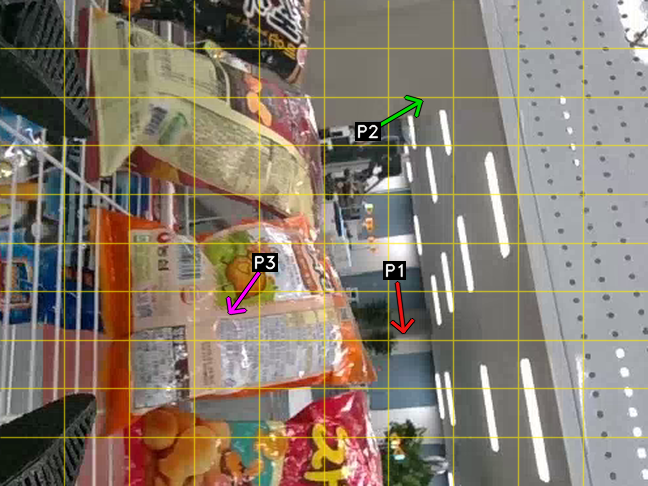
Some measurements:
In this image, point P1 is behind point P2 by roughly 5.173 metres.
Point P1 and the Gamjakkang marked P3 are 7.373 metres apart.
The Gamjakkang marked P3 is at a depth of 0.379 metres.
